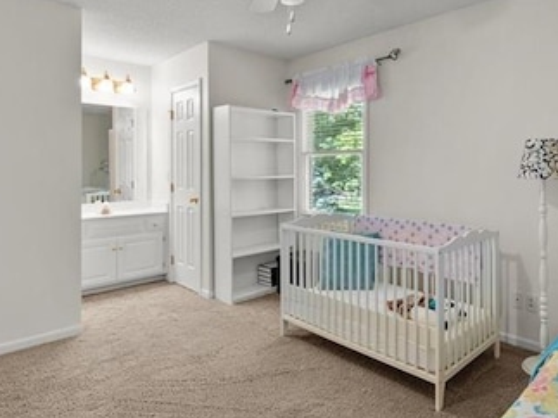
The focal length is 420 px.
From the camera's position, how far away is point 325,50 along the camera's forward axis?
4046mm

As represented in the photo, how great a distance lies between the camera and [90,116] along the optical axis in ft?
16.0

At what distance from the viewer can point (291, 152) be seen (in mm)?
4500

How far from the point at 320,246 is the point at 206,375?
101 cm

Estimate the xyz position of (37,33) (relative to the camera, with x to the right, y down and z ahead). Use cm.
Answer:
(-161, -125, 331)

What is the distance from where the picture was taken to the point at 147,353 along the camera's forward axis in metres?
3.17

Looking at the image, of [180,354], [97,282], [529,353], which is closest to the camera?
[529,353]

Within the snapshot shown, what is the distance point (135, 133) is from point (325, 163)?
221 cm

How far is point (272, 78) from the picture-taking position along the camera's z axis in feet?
14.7

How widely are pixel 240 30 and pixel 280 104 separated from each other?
1.06m

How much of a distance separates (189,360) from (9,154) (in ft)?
6.02

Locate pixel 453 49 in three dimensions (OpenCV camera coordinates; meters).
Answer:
(1.32, -1.21, 2.88)

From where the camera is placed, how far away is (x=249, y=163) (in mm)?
4333

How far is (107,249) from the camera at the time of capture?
15.2 ft

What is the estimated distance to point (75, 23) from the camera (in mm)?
3425

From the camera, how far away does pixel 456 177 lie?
2961 mm

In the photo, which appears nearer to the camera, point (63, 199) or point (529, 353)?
point (529, 353)

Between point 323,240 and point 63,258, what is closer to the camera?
point 323,240

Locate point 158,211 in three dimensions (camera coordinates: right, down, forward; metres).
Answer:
(-1.19, -0.01, 4.92)

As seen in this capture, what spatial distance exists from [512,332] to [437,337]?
101 centimetres

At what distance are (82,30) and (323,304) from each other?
9.41ft

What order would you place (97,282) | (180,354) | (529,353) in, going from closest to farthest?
(529,353) < (180,354) < (97,282)

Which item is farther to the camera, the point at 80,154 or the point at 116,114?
the point at 116,114
